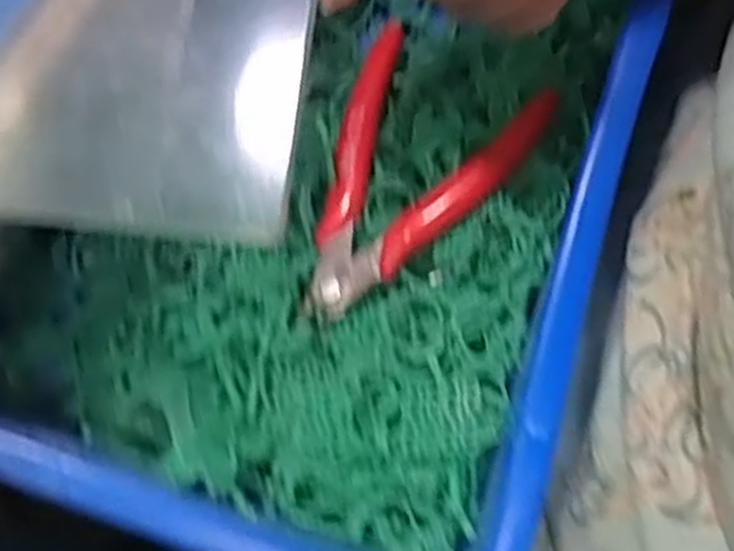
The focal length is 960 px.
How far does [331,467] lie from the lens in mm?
335

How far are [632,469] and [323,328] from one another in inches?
4.61

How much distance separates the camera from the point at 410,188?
0.363 m

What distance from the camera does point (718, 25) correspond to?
382 millimetres

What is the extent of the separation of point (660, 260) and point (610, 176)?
35 millimetres

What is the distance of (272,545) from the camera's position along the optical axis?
1.007 feet

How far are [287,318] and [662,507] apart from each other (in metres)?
0.143

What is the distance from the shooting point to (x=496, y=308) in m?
0.336

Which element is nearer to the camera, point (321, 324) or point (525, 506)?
point (525, 506)

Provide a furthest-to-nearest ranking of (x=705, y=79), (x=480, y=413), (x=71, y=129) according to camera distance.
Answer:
1. (x=705, y=79)
2. (x=480, y=413)
3. (x=71, y=129)

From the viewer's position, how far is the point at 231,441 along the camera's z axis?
0.331m

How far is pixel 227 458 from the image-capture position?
1.073ft

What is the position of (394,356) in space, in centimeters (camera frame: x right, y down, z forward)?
(1.0, 2.8, 33.7)

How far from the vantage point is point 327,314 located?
34.5cm

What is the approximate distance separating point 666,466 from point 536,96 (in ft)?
0.482

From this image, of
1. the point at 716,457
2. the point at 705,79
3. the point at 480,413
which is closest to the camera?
the point at 716,457

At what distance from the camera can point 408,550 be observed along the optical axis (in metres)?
0.329

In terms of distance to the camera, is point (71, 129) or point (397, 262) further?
point (397, 262)

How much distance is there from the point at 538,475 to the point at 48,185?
0.172 meters

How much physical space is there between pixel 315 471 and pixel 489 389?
0.067 metres

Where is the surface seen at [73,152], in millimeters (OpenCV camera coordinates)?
(-71, -30, 239)

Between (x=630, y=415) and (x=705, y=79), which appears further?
(x=705, y=79)

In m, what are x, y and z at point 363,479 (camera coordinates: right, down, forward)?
(-0.001, 0.070, 0.330)
